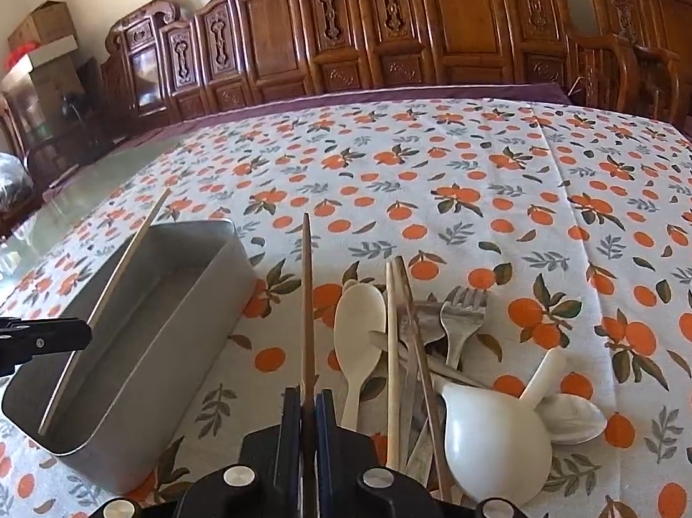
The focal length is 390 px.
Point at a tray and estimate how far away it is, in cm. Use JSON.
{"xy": [130, 414], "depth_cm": 18.7}
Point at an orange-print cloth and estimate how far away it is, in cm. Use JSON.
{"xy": [606, 239], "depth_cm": 24.5}
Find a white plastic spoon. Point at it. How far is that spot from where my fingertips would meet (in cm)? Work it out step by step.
Where the fingertips would meet: at (310, 413), depth: about 12.9 cm
White plastic spoon: at (359, 312), depth: about 23.8 cm
Ahead = object depth - fingertip depth = 23.8 - 12.9 = 10.9 cm
Right of the fingertips: about 3.1 cm
Down from the fingertips: about -3.3 cm
Straight-line distance = sqrt(ahead^2 + right^2 + down^2) = sqrt(10.9^2 + 3.1^2 + (-3.3)^2) = 11.8 cm
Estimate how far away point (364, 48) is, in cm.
108.8
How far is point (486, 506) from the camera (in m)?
0.061
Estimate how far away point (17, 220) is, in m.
1.425
